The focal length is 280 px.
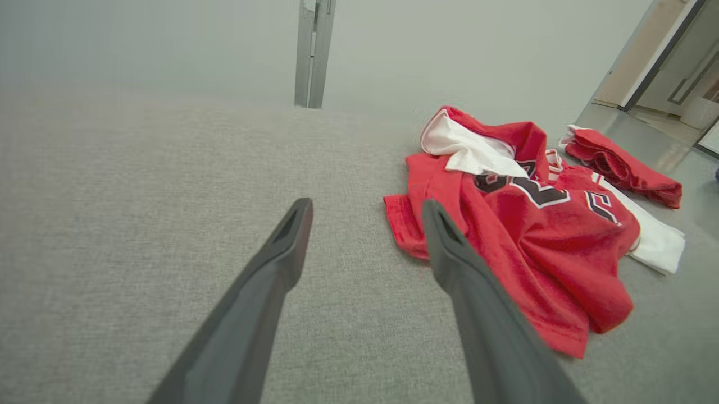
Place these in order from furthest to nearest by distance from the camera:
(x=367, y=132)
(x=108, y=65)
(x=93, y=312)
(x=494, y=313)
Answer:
(x=108, y=65) > (x=367, y=132) > (x=93, y=312) > (x=494, y=313)

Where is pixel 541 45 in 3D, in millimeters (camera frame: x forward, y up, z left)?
(795, 430, -539)

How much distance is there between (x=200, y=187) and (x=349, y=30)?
1.931ft

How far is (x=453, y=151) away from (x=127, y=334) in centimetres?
28.3

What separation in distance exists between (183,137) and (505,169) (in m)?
0.316

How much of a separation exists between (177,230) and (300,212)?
0.489 feet

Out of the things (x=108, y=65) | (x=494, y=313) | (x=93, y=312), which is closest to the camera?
(x=494, y=313)

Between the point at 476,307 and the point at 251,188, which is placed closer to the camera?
the point at 476,307

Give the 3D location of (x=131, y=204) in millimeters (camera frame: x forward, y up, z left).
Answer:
(201, -11, 174)

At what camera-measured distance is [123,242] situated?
0.176m

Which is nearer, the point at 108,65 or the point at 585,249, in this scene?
the point at 585,249

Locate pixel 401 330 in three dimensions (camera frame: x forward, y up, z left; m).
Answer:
(0.173, -0.090, -0.026)

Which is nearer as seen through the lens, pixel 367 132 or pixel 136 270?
pixel 136 270

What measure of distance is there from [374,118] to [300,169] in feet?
0.636

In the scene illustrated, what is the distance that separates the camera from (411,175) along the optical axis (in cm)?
26.6

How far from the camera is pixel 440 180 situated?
0.778 feet

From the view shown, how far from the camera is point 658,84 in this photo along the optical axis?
3.163 meters

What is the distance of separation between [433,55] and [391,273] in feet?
2.348

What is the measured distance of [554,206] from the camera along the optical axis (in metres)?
0.219

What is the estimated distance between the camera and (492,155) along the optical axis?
10.13 inches

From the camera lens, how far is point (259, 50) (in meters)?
0.645

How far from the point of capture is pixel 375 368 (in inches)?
6.08

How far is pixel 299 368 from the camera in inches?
5.76
